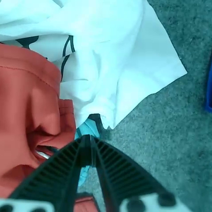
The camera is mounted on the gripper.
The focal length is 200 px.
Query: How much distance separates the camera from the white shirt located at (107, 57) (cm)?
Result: 18.7 cm
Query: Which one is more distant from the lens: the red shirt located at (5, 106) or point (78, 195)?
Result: Point (78, 195)
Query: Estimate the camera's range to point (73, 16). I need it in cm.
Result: 18.0 cm
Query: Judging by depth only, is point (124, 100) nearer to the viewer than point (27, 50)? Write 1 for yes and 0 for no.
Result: 0
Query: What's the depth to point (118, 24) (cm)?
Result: 18.1 cm
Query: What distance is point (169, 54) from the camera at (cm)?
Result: 19.8 cm
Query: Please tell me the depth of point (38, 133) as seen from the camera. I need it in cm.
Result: 16.0 cm
